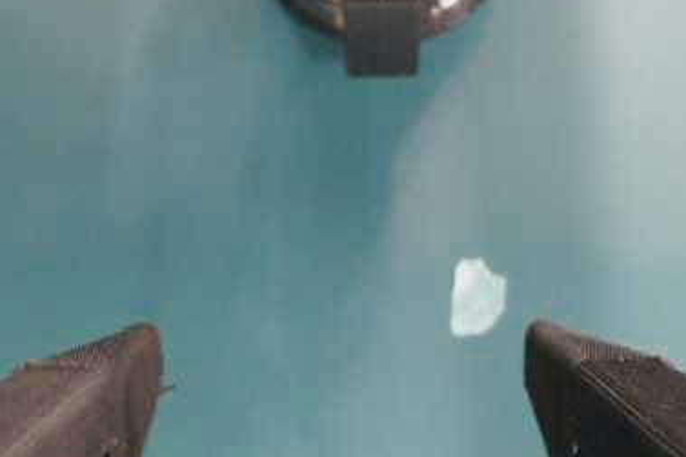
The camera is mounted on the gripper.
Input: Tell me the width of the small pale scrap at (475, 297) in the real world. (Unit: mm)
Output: 13mm
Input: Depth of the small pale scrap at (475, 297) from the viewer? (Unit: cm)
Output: 26.8cm
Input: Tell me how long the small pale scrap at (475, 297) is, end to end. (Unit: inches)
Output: 0.8in
